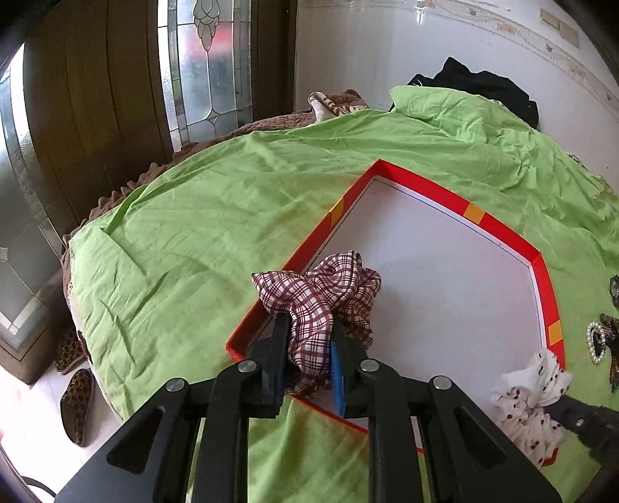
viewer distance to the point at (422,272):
18.5cm
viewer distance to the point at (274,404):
6.5cm
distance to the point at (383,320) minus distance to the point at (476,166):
-20.3cm
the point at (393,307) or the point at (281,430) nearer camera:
the point at (281,430)
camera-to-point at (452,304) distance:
16.7cm
